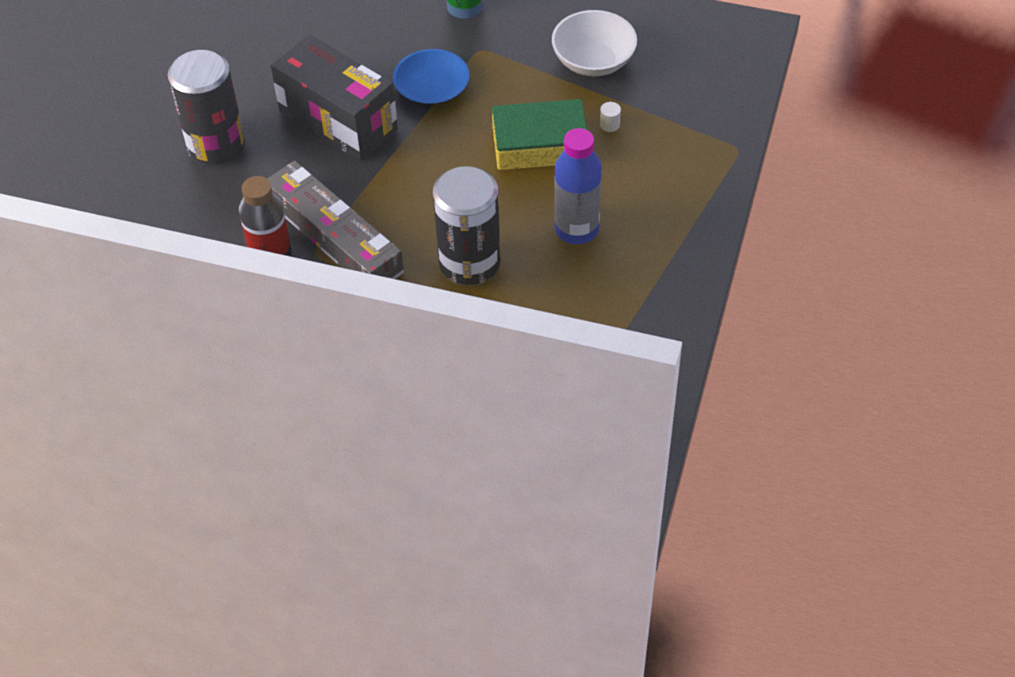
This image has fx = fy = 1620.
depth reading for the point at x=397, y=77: 6 ft.
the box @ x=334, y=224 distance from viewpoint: 6 ft.
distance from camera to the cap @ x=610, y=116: 6 ft.
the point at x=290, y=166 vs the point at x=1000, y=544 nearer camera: The point at x=290, y=166.
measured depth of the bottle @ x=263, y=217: 5 ft.
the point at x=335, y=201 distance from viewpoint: 6 ft.
